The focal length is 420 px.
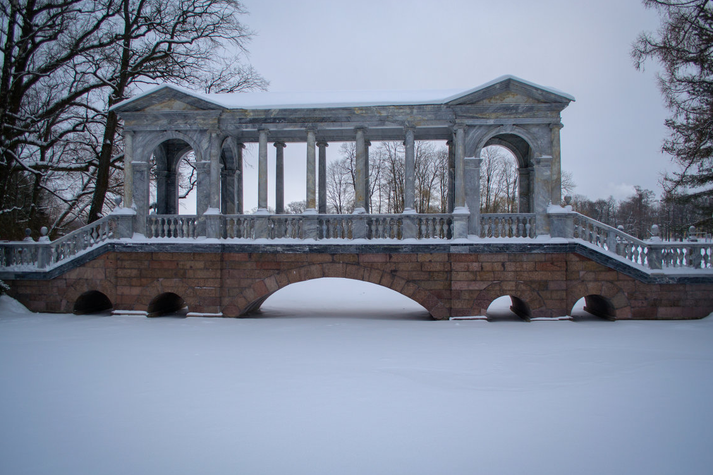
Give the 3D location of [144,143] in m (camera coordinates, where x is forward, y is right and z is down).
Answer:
(12.47, -6.34, -2.82)

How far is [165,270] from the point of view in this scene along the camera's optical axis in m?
12.0

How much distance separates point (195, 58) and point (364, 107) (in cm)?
1084

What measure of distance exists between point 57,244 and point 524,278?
532 inches

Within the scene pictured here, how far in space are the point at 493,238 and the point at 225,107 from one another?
8442mm

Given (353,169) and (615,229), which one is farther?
(353,169)

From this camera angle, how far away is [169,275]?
39.3 feet

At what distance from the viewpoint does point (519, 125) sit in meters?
11.8

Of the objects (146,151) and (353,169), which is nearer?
(146,151)

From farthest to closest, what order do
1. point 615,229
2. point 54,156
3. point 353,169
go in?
point 353,169 > point 54,156 > point 615,229

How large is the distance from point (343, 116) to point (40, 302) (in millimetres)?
10401

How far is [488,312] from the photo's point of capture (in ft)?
45.2

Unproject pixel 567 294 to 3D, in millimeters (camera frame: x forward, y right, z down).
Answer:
(11372, 5709, 1545)

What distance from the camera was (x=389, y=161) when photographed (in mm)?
34167

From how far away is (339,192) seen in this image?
118 feet

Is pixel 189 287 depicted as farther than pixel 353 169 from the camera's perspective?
No

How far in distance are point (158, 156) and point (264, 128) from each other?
4.59m

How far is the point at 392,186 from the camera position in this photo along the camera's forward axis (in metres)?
33.5

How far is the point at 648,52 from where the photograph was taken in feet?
42.5

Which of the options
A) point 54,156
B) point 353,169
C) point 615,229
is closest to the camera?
point 615,229

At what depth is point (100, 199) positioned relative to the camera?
16499 mm

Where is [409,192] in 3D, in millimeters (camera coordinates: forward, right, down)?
(12262, 1561, -1301)

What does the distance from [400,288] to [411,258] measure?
89 cm
